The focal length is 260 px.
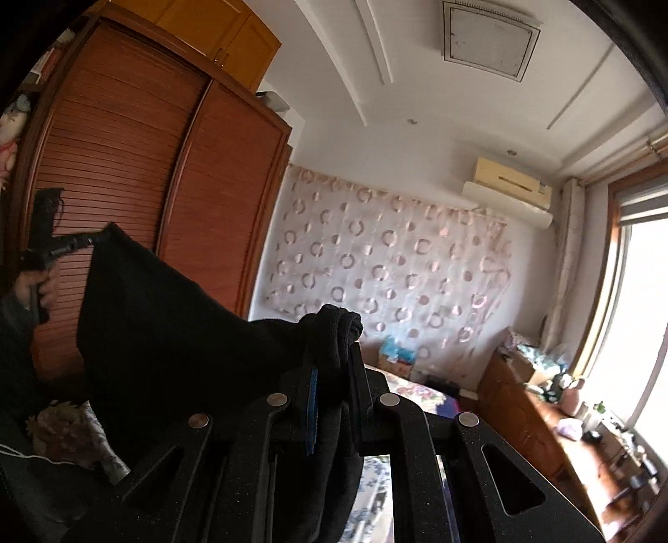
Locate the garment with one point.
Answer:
[167, 330]

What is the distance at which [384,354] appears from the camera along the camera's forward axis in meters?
2.140

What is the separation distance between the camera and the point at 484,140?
1687mm

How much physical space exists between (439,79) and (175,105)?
1.527 m

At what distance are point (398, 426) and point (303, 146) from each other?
271.8 centimetres

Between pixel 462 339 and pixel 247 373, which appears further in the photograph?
pixel 462 339

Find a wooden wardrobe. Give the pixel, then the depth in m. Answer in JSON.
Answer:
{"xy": [138, 158], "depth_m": 0.685}

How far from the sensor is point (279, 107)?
1296mm

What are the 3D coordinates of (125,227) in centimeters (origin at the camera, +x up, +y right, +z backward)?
(22.4, -79.2, -74.8)

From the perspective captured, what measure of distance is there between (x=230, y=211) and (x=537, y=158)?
7.749 ft

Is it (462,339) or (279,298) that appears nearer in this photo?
(462,339)

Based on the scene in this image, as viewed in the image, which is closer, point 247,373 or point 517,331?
point 247,373

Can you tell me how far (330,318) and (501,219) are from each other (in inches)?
92.64

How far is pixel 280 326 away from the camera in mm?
164

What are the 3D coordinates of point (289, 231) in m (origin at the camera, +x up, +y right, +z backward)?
(0.524, -0.427, -2.470)

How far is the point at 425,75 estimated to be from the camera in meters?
1.209

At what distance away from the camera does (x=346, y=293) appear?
2369mm

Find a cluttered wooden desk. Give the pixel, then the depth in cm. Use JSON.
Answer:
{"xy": [542, 409], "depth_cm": 105.7}

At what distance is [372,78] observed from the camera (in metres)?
1.434

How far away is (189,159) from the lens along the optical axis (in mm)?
897
